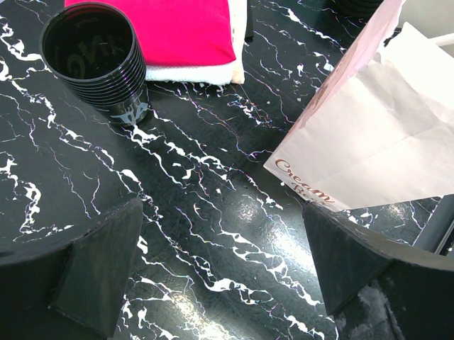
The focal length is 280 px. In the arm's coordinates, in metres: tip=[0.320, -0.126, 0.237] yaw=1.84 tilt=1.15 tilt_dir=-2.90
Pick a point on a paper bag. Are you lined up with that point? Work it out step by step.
Paper bag: at (369, 143)
Spot straight below the gripper: (213, 235)
Gap right in the picture ≈ 0.111 m
Gap up in the picture ≈ 0.057 m
Picture right, in the arm's axes = (cos(yaw), sin(yaw)) = (cos(1.84), sin(1.84)) = (-0.266, 0.964)
Picture up, in the arm's axes = (-sin(yaw), cos(yaw)) = (-0.964, -0.266)
Move = gap right × picture right + gap up × picture up = 0.111 × (-0.266, 0.964) + 0.057 × (-0.964, -0.266) = (-0.084, 0.092) m
Goal = tip + move = (0.320, -0.126) + (-0.084, 0.092) = (0.236, -0.034) m
Length of the move = √((-0.084)² + 0.092²) = 0.125 m
Lined up (within 0.02 m)? 0.125 ≥ 0.02, so no
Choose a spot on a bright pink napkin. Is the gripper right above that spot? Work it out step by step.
Bright pink napkin: at (186, 32)
Spot straight below the gripper: (213, 235)
Gap right in the picture ≈ -0.045 m
Gap up in the picture ≈ 0.262 m
Picture right, in the arm's axes = (cos(yaw), sin(yaw)) = (cos(1.84), sin(1.84)) = (-0.266, 0.964)
Picture up, in the arm's axes = (-sin(yaw), cos(yaw)) = (-0.964, -0.266)
Move = gap right × picture right + gap up × picture up = -0.045 × (-0.266, 0.964) + 0.262 × (-0.964, -0.266) = (-0.241, -0.113) m
Goal = tip + move = (0.320, -0.126) + (-0.241, -0.113) = (0.079, -0.239) m
Length of the move = √((-0.241)² + (-0.113)²) = 0.266 m
Lined up (within 0.02 m)? 0.266 ≥ 0.02, so no
